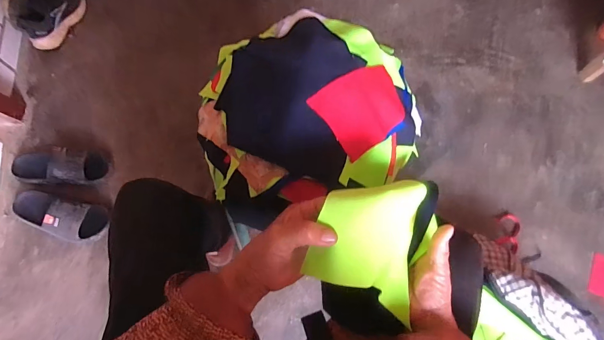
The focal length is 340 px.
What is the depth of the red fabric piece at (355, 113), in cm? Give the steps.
Opposite edges: (327, 125), (391, 79)
Physical span across the line of sight ≈ 10.2 cm
Apparent span = √((391 - 327)² + (125 - 79)²) = 79 px
Depth = focal length · physical span / apparent span = 340 · 10.2 / 79 = 43.9 cm
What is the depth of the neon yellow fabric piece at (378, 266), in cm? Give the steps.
Opposite edges: (371, 187), (371, 334)
Physical span across the line of sight ≈ 15.5 cm
Apparent span = 334 - 187 = 147 px
Depth = focal length · physical span / apparent span = 340 · 15.5 / 147 = 35.9 cm
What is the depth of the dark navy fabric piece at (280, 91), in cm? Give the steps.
Opposite edges: (317, 19), (280, 166)
Physical span across the line of sight ≈ 20.0 cm
Apparent span = √((317 - 280)² + (166 - 19)²) = 152 px
Depth = focal length · physical span / apparent span = 340 · 20.0 / 152 = 44.7 cm
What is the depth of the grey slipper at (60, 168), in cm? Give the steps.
Opposite edges: (11, 165), (110, 166)
Physical span across the line of sight ≈ 27.3 cm
Apparent span = √((110 - 11)² + (166 - 165)²) = 99 px
Depth = focal length · physical span / apparent span = 340 · 27.3 / 99 = 93.8 cm
